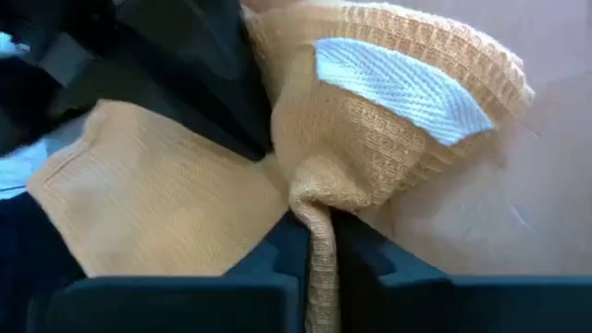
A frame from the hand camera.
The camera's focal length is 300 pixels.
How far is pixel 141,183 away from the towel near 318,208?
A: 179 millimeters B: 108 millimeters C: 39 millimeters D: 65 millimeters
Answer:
B
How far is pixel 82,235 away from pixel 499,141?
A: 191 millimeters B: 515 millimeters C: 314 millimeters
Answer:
A
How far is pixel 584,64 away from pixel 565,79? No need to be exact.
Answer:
5 millimeters
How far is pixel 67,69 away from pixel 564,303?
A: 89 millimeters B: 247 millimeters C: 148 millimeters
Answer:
C
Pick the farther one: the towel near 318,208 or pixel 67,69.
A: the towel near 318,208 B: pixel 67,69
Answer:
B
